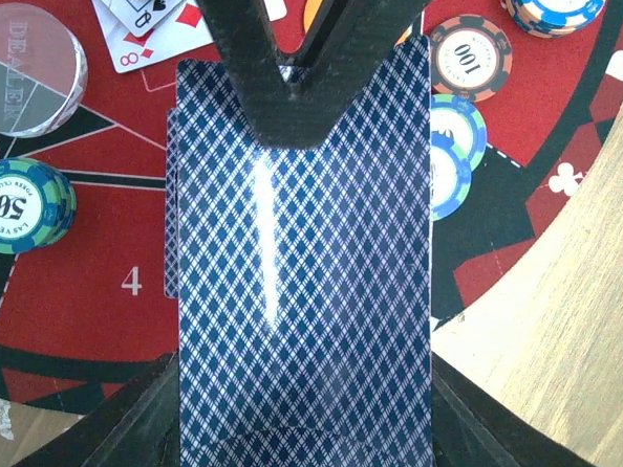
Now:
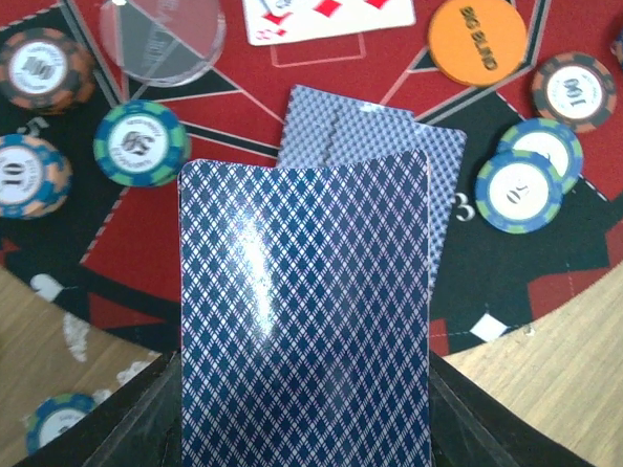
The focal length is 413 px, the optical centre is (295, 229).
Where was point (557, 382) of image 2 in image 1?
[500, 366]
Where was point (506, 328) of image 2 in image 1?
[438, 321]
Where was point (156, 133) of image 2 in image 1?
[28, 192]
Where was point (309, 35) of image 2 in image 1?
[178, 49]
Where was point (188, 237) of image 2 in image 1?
moved
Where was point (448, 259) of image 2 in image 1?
hidden
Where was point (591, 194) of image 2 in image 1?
[503, 163]
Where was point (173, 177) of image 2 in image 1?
[61, 233]
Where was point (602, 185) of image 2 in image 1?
[513, 152]
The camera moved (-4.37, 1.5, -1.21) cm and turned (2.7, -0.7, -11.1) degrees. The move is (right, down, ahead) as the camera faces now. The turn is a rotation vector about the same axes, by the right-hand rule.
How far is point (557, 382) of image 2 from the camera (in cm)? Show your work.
In image 1: (500, 366)
Lens distortion: small
Without the rotation = (500, 366) rotated by (-2.7, 0.7, 11.1) degrees = (477, 427)
Parallax in x = 477 - 557 = -80 px
Pixels from centre = 477 - 295 = 182 px
Depth = (focal length * move right - pixels from centre * move ahead) / parallax = (413 * (-4.37) - 182 * (-1.21)) / (-80) = (-1804.81 - (-220.22)) / (-80) = -1584.59 / (-80) = 19.8 cm
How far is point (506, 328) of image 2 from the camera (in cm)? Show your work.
In image 1: (438, 321)
Lens distortion: small
Without the rotation = (438, 321) rotated by (-2.7, 0.7, 11.1) degrees = (423, 369)
Parallax in x = 423 - 506 = -83 px
Pixels from centre = 423 - 295 = 128 px
Depth = (focal length * move right - pixels from centre * move ahead) / parallax = (413 * (-4.37) - 128 * (-1.21)) / (-83) = (-1804.81 - (-154.88)) / (-83) = -1649.93 / (-83) = 19.9 cm
